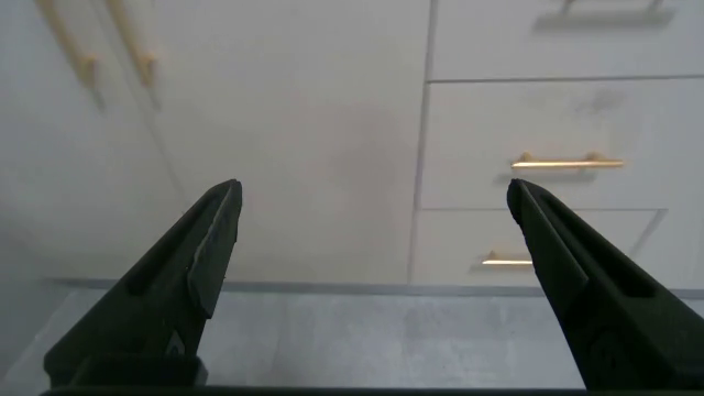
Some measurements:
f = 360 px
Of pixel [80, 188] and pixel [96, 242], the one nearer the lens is pixel [80, 188].
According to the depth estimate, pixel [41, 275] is 75.3 centimetres from the camera.
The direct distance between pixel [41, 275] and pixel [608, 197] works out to 108.8 centimetres.
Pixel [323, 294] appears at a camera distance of 84.4 centimetres.
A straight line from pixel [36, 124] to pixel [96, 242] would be 25.5 centimetres long.
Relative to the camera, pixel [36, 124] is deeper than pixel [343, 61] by 6.9 centimetres.
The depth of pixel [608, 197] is 54.9 centimetres.
